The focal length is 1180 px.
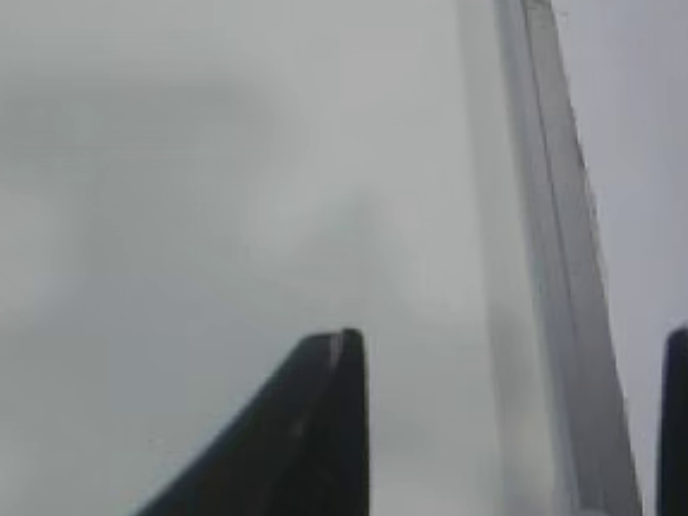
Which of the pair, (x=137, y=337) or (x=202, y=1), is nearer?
(x=137, y=337)

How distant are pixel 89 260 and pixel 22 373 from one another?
0.123 ft

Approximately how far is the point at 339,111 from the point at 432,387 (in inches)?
4.01

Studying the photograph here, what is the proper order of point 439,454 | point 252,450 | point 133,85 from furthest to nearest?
point 133,85 → point 439,454 → point 252,450

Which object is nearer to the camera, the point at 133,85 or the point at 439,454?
the point at 439,454

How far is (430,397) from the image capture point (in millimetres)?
338

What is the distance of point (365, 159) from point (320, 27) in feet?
0.193

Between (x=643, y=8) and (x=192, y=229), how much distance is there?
17.3cm

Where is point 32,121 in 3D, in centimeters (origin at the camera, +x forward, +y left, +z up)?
(39.5, 10.0, 4.5)

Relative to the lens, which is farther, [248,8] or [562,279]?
[248,8]

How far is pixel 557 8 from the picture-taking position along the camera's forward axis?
40.4cm

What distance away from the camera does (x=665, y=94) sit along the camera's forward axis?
38.2 centimetres

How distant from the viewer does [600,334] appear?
0.339 m

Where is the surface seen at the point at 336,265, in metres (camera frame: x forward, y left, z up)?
(0.361, 0.002, -0.002)

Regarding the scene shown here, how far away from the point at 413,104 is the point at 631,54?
0.255ft

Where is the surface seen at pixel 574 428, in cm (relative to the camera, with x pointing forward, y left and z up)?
(32.6, -6.3, -4.6)

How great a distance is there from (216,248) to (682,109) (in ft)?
0.514

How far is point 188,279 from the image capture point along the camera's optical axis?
36.2 centimetres

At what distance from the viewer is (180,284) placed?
1.184 feet

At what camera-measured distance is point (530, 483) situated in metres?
0.324

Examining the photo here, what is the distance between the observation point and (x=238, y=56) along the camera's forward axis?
404 millimetres

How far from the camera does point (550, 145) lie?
0.374m

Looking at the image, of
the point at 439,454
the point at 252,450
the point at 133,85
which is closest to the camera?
the point at 252,450
